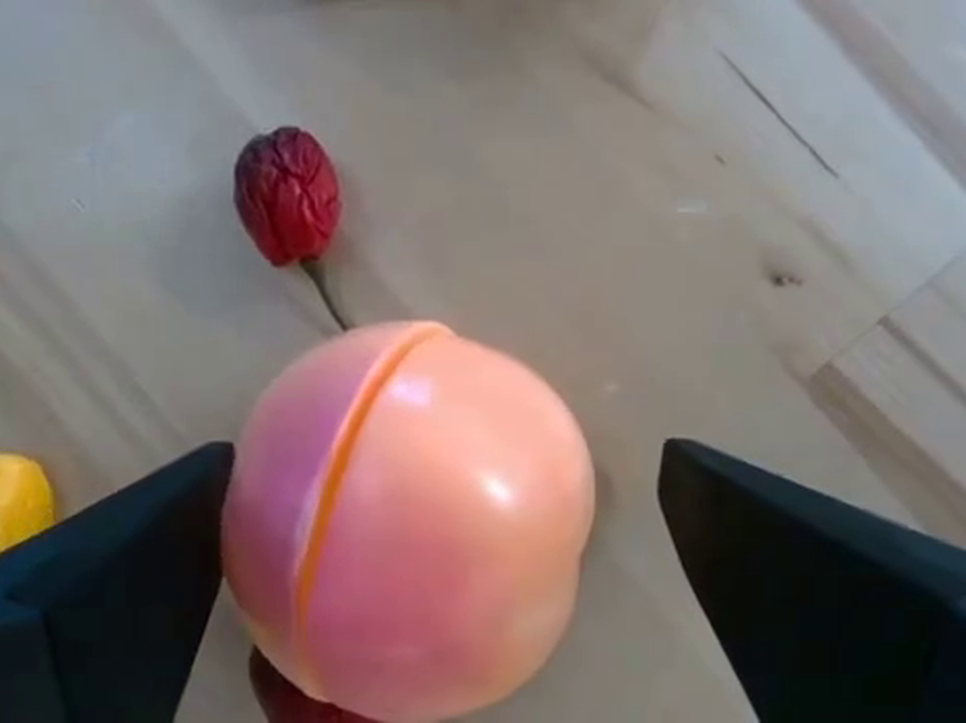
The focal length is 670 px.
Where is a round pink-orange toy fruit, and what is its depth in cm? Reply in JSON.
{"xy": [410, 503], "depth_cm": 7.7}
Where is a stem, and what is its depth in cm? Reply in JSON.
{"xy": [309, 266], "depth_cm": 11.8}
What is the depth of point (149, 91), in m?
0.120
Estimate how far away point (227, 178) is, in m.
0.119
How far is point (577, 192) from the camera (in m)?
0.115
